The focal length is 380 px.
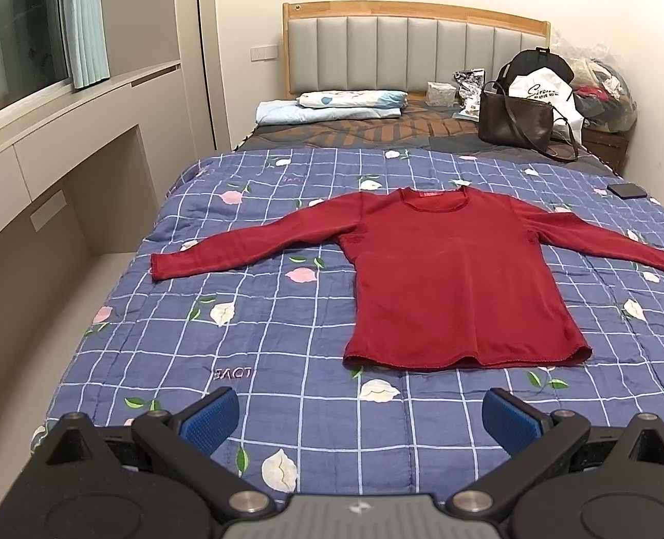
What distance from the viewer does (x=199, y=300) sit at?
2.076ft

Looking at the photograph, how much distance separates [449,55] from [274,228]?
1678 millimetres

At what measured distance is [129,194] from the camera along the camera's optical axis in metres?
1.558

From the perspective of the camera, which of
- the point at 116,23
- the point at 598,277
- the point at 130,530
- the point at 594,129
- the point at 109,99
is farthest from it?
the point at 594,129

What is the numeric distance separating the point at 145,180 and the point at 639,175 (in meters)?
2.812

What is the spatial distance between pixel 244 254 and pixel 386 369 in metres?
0.365

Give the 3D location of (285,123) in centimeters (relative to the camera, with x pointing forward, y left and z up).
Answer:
(155.9, 20.7, 63.3)

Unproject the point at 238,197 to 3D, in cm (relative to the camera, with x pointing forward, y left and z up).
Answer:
(88.4, 22.4, 17.3)

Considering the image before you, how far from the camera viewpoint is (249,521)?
5.3cm

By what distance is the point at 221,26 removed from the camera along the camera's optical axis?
2.006 meters

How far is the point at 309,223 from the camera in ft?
2.521

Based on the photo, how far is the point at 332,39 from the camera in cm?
180.1

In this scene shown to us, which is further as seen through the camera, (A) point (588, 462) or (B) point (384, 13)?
(B) point (384, 13)

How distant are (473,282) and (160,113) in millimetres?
1579

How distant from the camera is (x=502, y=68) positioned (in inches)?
67.37

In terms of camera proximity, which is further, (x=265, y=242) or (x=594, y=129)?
(x=594, y=129)

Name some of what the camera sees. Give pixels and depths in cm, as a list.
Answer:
- folded light blue blanket (324,114): 156.2 cm
- blue checked floral quilt (276,333): 56.5 cm
- dark phone (628,190): 95.3 cm
- brown handbag (517,120): 126.7 cm

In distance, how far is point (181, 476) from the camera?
0.215 ft
